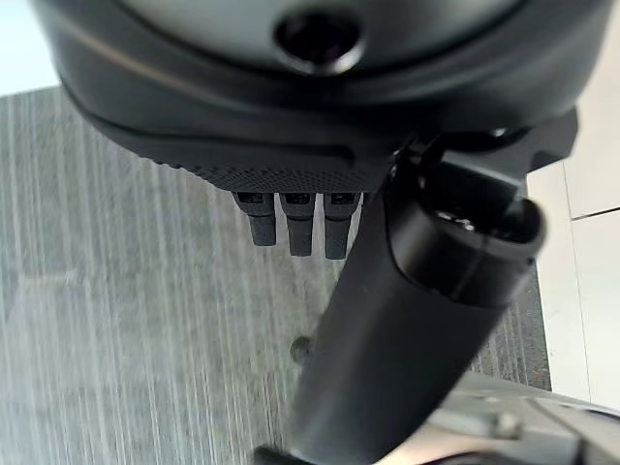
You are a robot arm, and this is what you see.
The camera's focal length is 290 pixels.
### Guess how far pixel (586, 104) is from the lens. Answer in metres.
Roughly 0.394 m.

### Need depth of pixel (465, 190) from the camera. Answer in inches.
Somewhere near 2.2 in.

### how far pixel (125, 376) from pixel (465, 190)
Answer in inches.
It's about 27.6 in.

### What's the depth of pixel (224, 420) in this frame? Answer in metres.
It's roughly 0.560 m from the lens.

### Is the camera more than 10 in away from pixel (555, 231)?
yes

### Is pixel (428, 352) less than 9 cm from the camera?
yes

